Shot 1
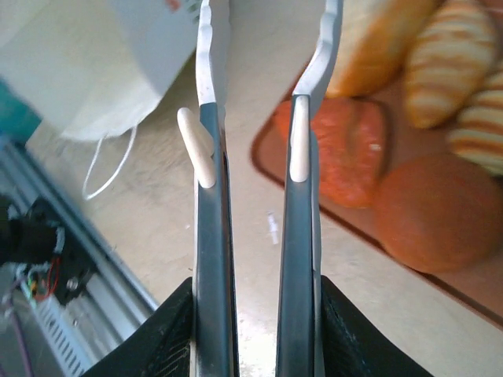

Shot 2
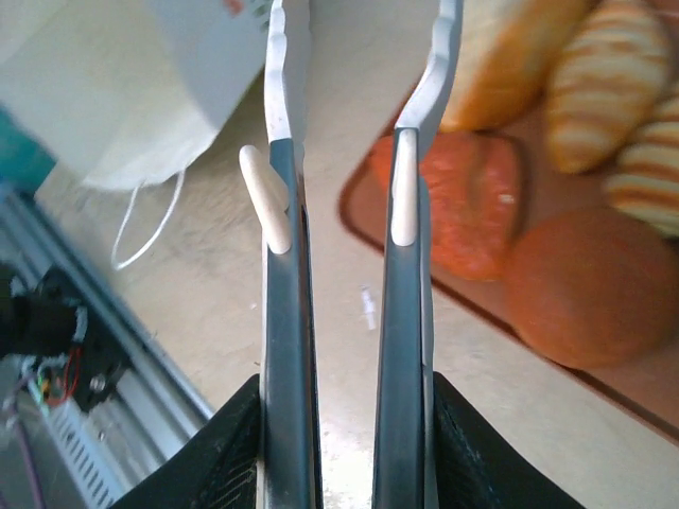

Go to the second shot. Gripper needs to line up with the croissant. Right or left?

Right

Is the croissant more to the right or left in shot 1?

Right

